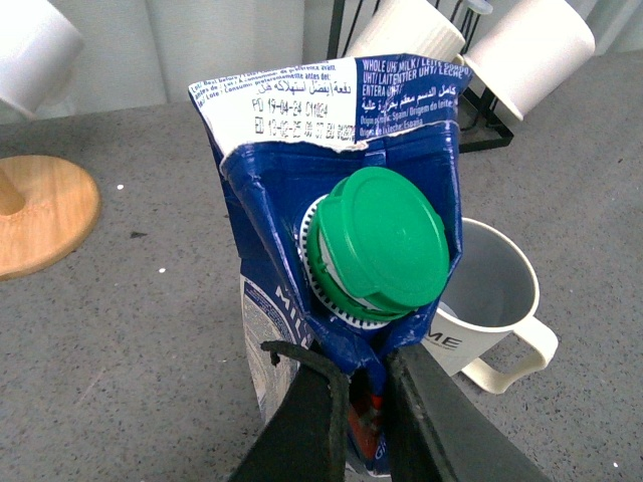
**Report the depth value at the surface at 542,174.**
The surface at 542,174 has a depth from the camera of 18.2 inches.

**Along the viewing direction, how far away is the surface at 156,292?**
In camera coordinates, the surface at 156,292 has a depth of 12.1 inches.

**distance from camera to the surface at 328,303?**
Seen from the camera, the surface at 328,303 lies at a depth of 3.1 inches.

**Does the surface at 194,321 appear deeper in the image than the surface at 273,96? (Y/N)**
Y

**Which of the surface at 494,415 and the surface at 168,76 is at the front, depth-wise?**
In the comparison between the surface at 494,415 and the surface at 168,76, the closer to the camera is the surface at 494,415.

**Checking: how far is the surface at 156,292 from the surface at 168,76?**
The 3D distance between the surface at 156,292 and the surface at 168,76 comes to 10.3 inches.

